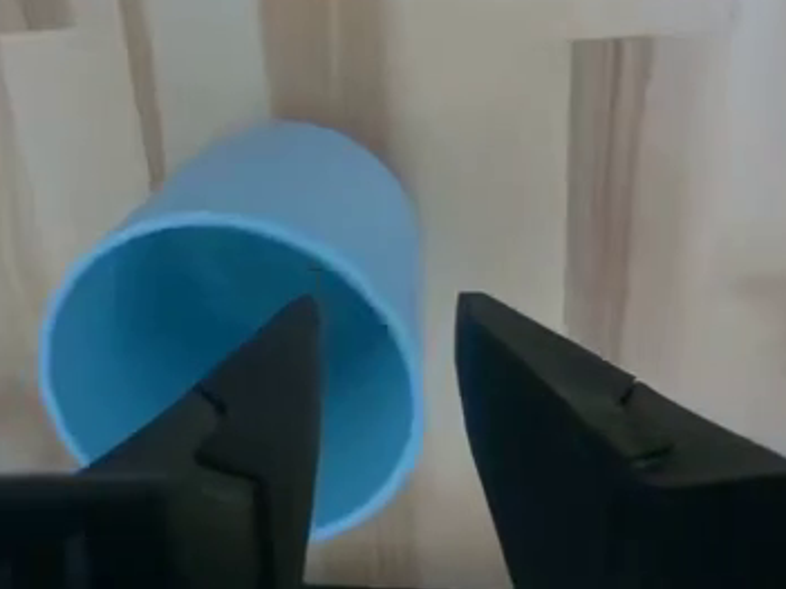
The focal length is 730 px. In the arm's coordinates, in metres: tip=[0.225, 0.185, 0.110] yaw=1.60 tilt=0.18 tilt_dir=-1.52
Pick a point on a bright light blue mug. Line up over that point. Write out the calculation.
Bright light blue mug: at (278, 222)
Where the gripper would land: (426, 113)
Offset right in the image ~ -0.023 m
Offset up in the image ~ 0.003 m
Image right, in the arm's axes = (cos(yaw), sin(yaw)) = (cos(1.60), sin(1.60)) = (-0.029, 1.000)
Image up, in the arm's axes = (-sin(yaw), cos(yaw)) = (-1.000, -0.029)
Move = offset right * image right + offset up * image up = -0.023 * (-0.029, 1.000) + 0.003 * (-1.000, -0.029) = (-0.002, -0.023) m
Goal = tip + move = (0.225, 0.185) + (-0.002, -0.023) = (0.223, 0.162) m
Distance to move = sqrt((-0.002)**2 + (-0.023)**2) = 0.023 m
Lined up before the move (within 0.02 m)? 0.023 >= 0.02, so no
